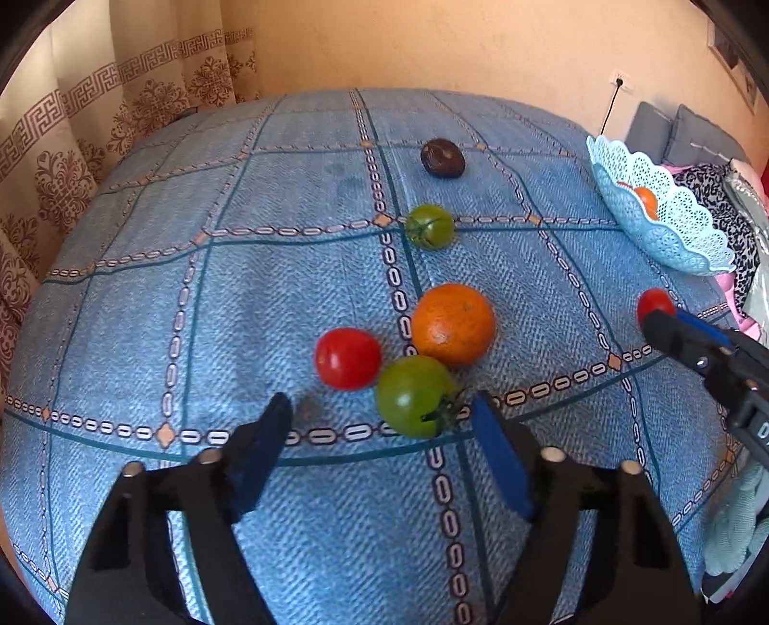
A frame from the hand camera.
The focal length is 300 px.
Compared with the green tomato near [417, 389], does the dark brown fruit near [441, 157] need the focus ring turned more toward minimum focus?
No.
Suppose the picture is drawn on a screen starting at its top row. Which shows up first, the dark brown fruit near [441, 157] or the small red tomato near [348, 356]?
The dark brown fruit.
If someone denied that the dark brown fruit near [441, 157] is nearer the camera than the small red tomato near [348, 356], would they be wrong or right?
Right.
